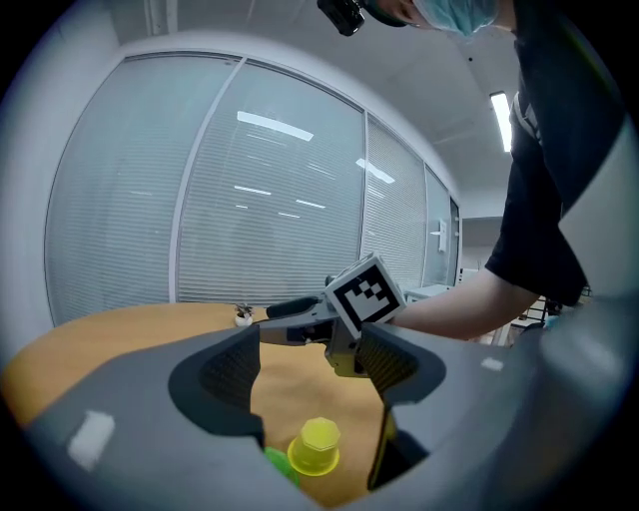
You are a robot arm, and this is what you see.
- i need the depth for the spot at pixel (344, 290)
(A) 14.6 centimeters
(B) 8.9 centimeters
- A
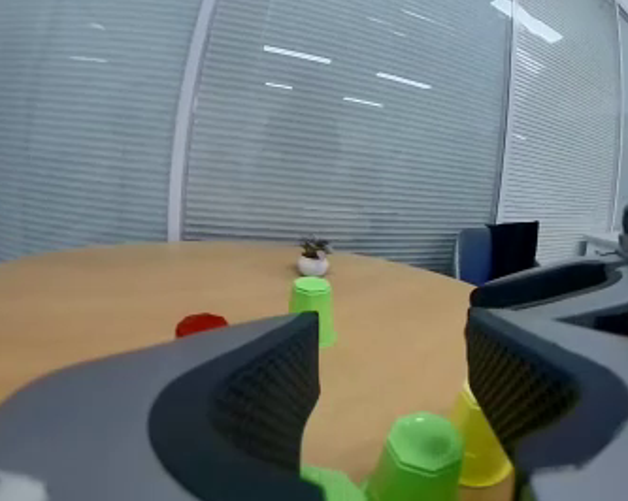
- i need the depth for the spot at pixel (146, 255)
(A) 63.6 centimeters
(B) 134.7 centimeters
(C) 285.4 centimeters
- A
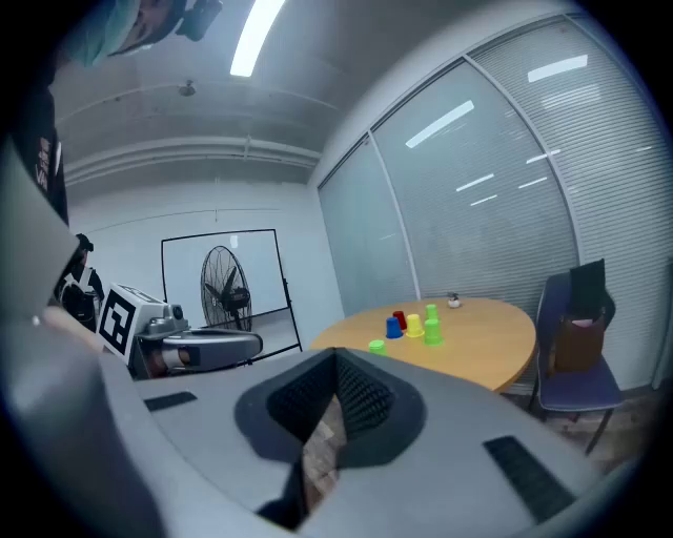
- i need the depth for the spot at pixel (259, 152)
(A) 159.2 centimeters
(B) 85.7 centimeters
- A
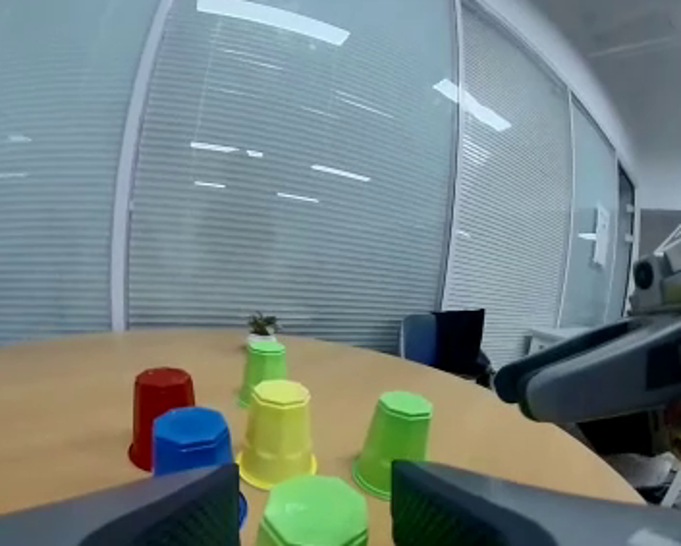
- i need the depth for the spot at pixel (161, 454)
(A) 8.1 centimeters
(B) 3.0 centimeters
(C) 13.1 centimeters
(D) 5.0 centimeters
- C
